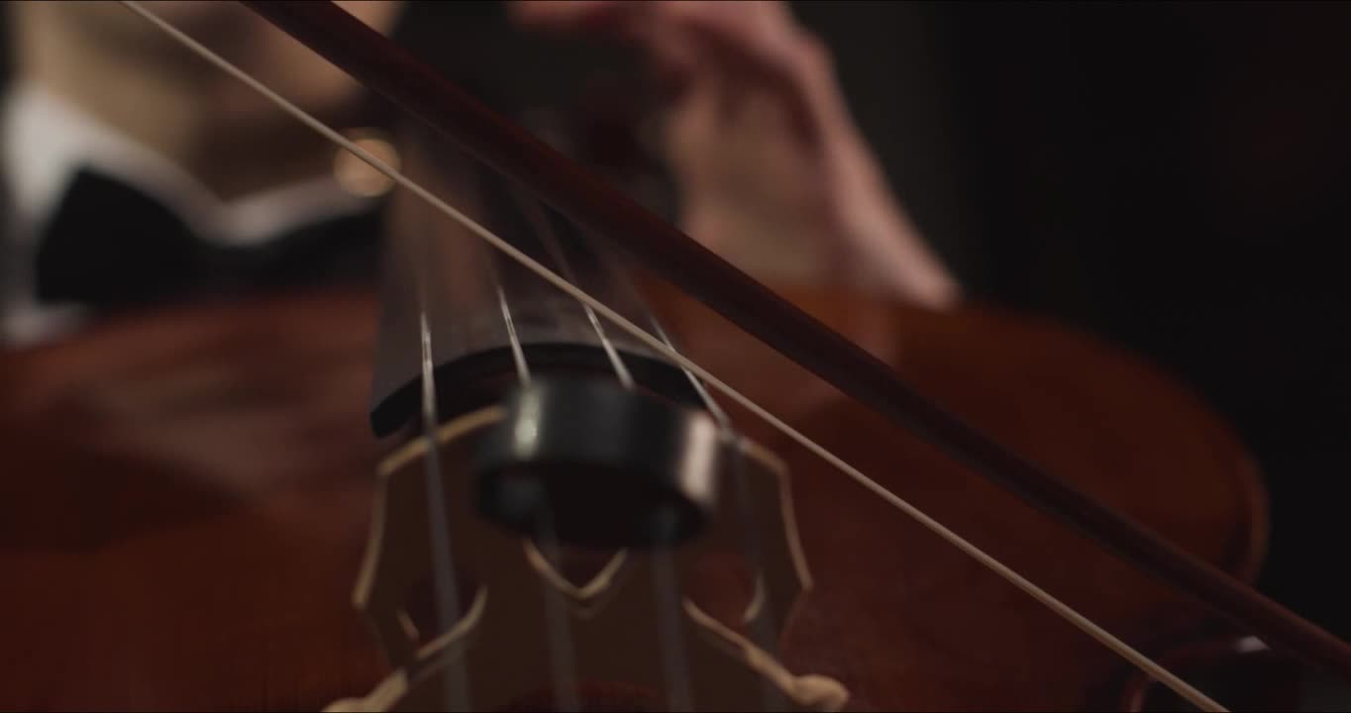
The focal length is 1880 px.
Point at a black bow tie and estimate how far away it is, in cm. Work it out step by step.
Pixel: (177, 259)
Opposite edges: (40, 246), (374, 256)
Apparent size = √((374 − 40)² + (256 − 246)²) = 334 px
Actual size ≈ 10.7 cm
Distance = focal length × actual size / apparent size = 1880 × 10.7 / 334 = 60.2 cm
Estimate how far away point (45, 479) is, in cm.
39.1
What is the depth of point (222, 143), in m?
0.64
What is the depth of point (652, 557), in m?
0.33
